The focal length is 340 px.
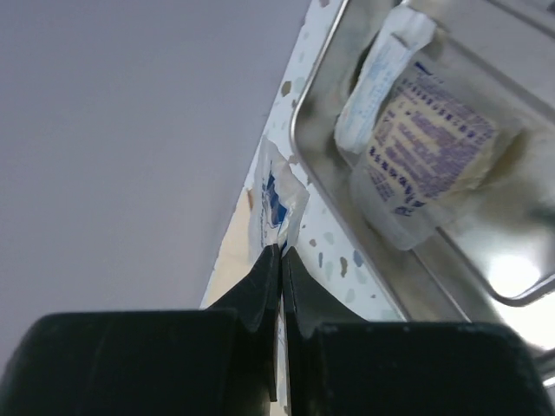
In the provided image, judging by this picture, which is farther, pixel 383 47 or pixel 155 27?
pixel 155 27

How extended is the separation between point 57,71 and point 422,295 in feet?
1.10

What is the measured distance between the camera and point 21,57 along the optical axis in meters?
0.27

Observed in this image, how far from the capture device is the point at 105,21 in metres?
0.27

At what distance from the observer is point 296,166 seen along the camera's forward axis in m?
0.37

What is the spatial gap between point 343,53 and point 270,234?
0.18 metres

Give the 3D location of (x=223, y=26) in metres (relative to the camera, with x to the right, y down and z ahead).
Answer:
(-0.057, -0.174, 0.314)

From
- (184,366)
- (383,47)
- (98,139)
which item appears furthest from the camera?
(98,139)

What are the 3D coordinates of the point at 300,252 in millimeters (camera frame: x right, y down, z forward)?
(17, 43, 372)

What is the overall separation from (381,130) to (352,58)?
0.07m

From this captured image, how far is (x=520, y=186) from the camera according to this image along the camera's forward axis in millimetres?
185

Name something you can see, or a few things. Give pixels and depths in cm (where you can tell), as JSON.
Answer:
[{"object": "tray", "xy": [520, 105], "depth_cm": 18.3}, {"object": "small clear sachet", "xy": [277, 195]}]

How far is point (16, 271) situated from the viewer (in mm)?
422

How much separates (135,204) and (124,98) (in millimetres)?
148

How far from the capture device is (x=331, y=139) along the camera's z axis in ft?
1.01

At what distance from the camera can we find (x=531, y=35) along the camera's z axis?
176 millimetres

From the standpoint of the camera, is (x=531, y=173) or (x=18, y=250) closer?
(x=531, y=173)

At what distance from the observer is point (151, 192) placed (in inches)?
16.68
